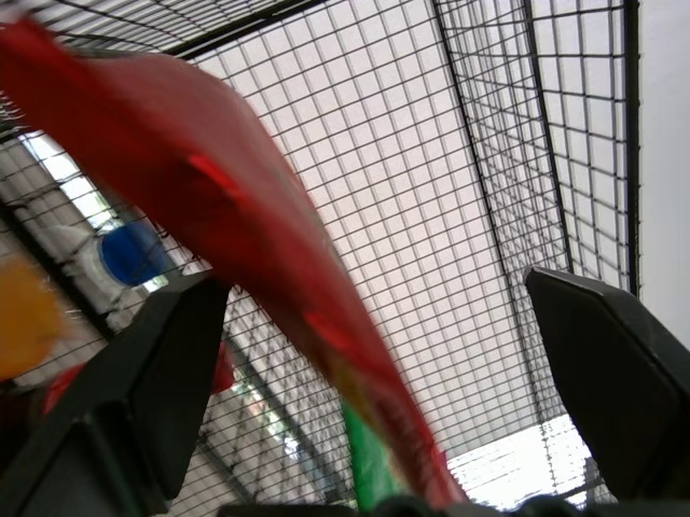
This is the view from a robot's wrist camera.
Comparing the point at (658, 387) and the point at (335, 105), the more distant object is the point at (335, 105).
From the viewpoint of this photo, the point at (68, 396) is 6 centimeters away.
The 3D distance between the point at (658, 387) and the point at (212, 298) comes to 8 centimeters.
